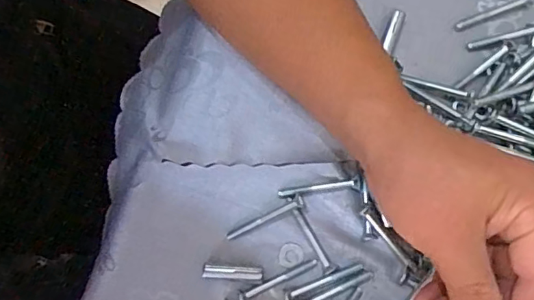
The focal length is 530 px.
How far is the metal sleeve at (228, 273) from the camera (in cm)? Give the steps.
Edges: (202, 270), (263, 274)
True size ≈ 4.0 cm
Size in pixels = √((263 - 202)² + (274 - 270)²) = 61 px
Depth = focal length × true size / size in pixels = 530 × 4.0 / 61 = 34.8 cm
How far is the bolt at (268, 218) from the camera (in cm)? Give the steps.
Edges: (226, 236), (303, 200)
True size ≈ 5.6 cm
Size in pixels = √((303 - 226)² + (236 - 200)²) = 85 px
Depth = focal length × true size / size in pixels = 530 × 5.6 / 85 = 34.9 cm
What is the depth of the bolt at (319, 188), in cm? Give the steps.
Edges: (277, 193), (360, 183)
True size ≈ 5.6 cm
Size in pixels = √((360 - 277)² + (193 - 183)²) = 84 px
Depth = focal length × true size / size in pixels = 530 × 5.6 / 84 = 35.3 cm
